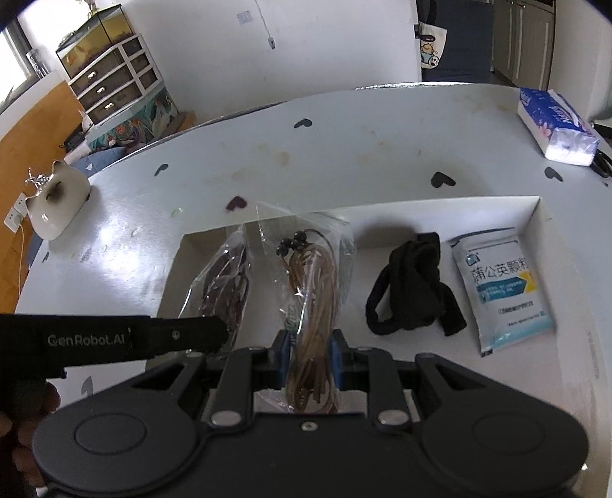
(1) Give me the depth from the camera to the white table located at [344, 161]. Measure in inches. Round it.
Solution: Maybe 12 in.
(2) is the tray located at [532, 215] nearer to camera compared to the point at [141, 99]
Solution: Yes
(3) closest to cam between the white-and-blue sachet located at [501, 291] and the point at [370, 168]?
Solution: The closer one is the white-and-blue sachet located at [501, 291].
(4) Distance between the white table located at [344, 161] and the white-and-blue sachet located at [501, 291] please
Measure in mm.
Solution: 222 mm
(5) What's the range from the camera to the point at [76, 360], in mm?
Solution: Approximately 74 mm.
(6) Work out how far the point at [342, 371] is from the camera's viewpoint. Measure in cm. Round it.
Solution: Depth: 9 cm.
